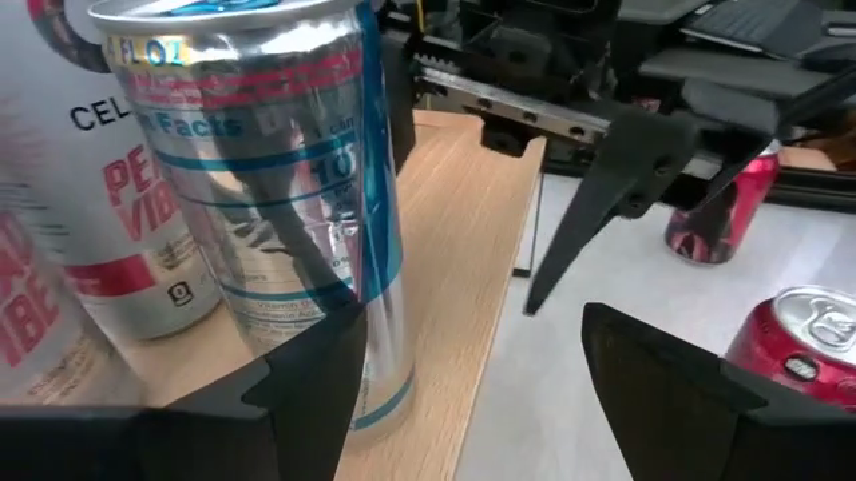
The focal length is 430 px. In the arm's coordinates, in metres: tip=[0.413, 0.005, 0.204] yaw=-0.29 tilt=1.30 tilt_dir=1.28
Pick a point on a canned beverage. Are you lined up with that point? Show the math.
Canned beverage: at (84, 187)
Where the gripper would land, going straight down: (464, 449)
Offset right in the image ≈ -0.123 m
Offset up in the image ≈ 0.047 m
Image right, in the arm's axes = (cos(yaw), sin(yaw)) = (cos(-0.29), sin(-0.29)) = (0.958, -0.286)
Image up, in the arm's axes = (-sin(yaw), cos(yaw)) = (0.286, 0.958)
Move = offset right × image right + offset up × image up = -0.123 × (0.958, -0.286) + 0.047 × (0.286, 0.958) = (-0.104, 0.080) m
Target = tip + move = (0.413, 0.005) + (-0.104, 0.080) = (0.309, 0.085) m
Distance to move = √((-0.104)² + 0.080²) = 0.131 m
Lined up (within 0.02 m)? 0.131 ≥ 0.02, so no
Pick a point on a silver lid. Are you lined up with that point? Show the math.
Silver lid: at (812, 307)
Where the gripper would land, going straight down: (464, 449)
Offset right in the image ≈ 0.186 m
Offset up in the image ≈ 0.083 m
Image right, in the arm's axes = (cos(yaw), sin(yaw)) = (cos(-0.29), sin(-0.29)) = (0.958, -0.286)
Image up, in the arm's axes = (-sin(yaw), cos(yaw)) = (0.286, 0.958)
Move = offset right × image right + offset up × image up = 0.186 × (0.958, -0.286) + 0.083 × (0.286, 0.958) = (0.202, 0.026) m
Target = tip + move = (0.413, 0.005) + (0.202, 0.026) = (0.615, 0.031) m
Distance to move = √(0.202² + 0.026²) = 0.204 m
Lined up (within 0.02 m)? 0.204 ≥ 0.02, so no
